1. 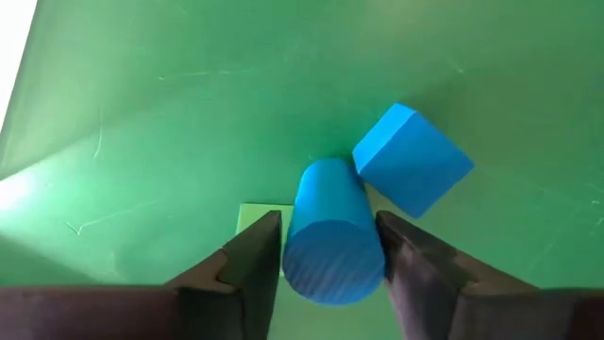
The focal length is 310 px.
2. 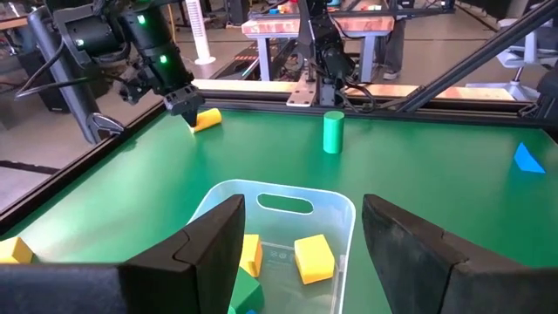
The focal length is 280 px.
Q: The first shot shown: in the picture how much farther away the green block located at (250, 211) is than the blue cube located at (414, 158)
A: 1.7 in
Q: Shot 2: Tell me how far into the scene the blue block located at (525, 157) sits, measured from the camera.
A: 15.0 in
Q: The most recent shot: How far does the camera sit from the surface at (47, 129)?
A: 104.0 in
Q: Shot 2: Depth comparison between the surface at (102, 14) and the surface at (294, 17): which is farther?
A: the surface at (294, 17)
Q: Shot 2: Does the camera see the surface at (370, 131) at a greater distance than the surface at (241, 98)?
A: nope
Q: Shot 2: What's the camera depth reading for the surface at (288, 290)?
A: 10.4 in
